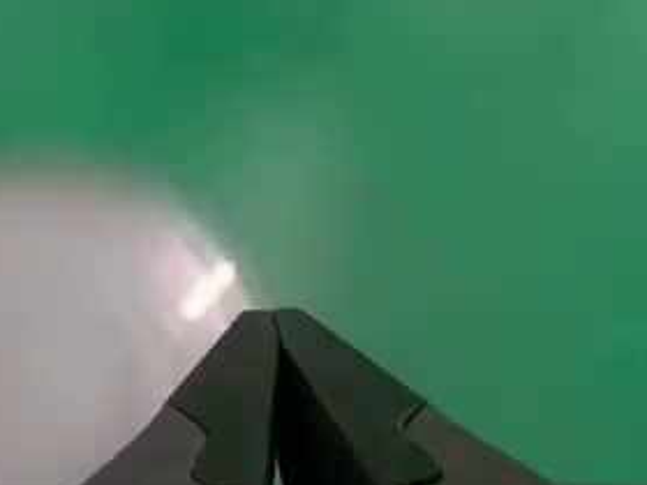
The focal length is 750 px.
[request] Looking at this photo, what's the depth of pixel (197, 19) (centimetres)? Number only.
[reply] 17.9
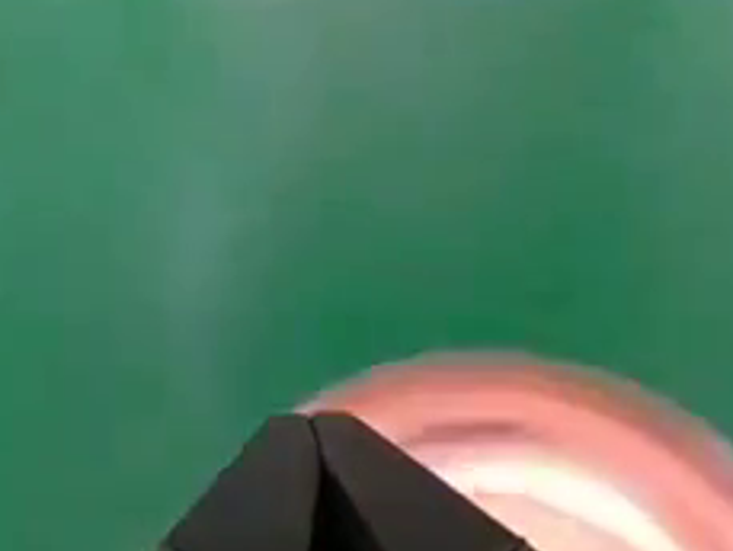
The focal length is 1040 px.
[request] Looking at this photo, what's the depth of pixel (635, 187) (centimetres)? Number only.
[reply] 22.4
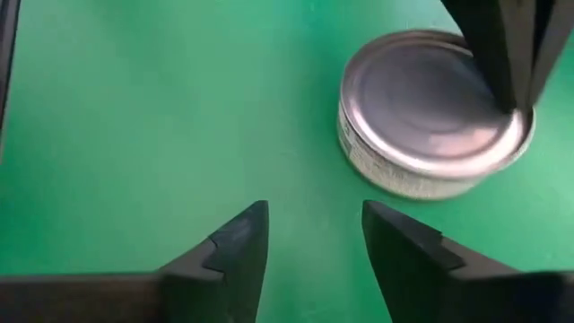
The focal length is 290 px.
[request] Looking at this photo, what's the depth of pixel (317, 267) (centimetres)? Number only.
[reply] 13.2
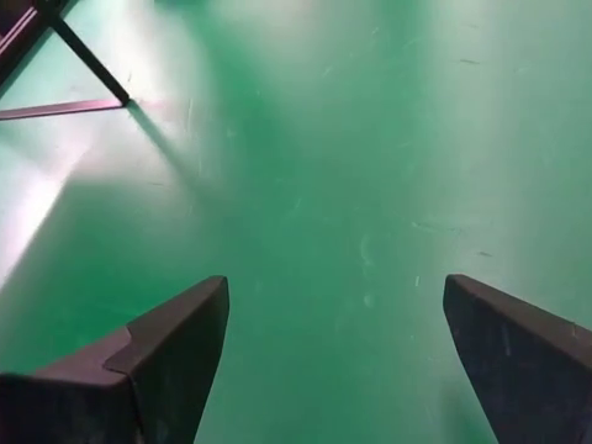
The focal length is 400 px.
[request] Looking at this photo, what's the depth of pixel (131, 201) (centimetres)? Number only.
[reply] 25.2
